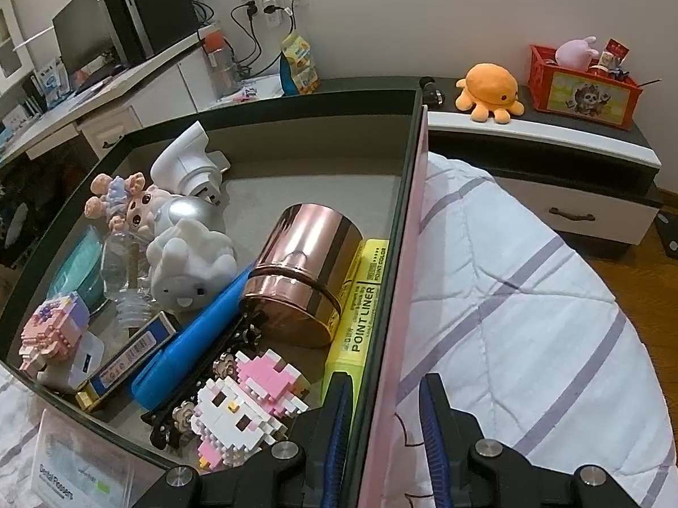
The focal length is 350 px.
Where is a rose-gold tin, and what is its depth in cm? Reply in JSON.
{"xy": [300, 277], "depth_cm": 13.9}
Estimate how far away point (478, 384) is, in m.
0.148
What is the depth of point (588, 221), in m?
0.932
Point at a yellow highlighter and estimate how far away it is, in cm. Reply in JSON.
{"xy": [348, 352], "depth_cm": 14.6}
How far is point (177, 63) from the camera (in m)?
0.796
